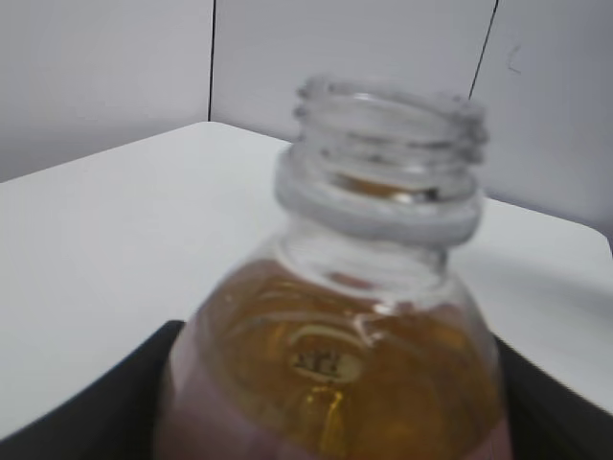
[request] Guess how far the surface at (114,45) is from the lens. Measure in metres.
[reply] 0.513
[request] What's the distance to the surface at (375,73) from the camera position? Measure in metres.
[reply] 0.567
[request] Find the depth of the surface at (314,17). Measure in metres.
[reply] 0.572
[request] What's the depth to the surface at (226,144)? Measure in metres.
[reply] 0.572
